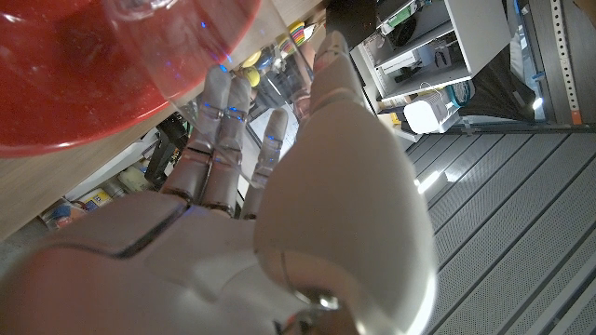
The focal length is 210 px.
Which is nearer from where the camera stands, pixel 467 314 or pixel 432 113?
pixel 467 314

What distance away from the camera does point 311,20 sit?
0.804 metres

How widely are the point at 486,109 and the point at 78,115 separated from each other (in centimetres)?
270.8

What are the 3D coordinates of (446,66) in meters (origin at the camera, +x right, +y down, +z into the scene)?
(1.313, -0.843, 1.775)

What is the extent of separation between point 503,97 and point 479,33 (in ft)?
2.268

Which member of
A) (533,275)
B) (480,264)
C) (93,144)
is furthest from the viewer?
(480,264)

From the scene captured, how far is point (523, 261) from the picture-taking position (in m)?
1.183

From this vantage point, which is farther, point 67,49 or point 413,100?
point 413,100

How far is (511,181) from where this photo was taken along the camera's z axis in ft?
5.175

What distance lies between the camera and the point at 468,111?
2069 millimetres

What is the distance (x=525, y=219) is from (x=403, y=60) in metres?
1.477

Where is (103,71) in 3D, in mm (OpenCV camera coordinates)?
(-137, -67, 148)

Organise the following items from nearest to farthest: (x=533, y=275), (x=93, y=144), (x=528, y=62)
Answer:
(x=93, y=144)
(x=533, y=275)
(x=528, y=62)

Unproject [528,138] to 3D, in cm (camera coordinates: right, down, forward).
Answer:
(201.4, -27.2, 177.2)

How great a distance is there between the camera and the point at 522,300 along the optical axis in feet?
3.511

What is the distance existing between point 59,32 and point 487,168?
2.471 m

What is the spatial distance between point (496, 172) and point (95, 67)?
2401mm

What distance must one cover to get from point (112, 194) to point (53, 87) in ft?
3.222

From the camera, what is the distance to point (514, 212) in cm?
140.5

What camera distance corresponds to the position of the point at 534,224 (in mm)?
1286

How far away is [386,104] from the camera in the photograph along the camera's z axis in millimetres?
2346

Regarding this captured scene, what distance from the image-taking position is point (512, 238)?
1300 mm

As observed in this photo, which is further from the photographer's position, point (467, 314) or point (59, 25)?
point (467, 314)
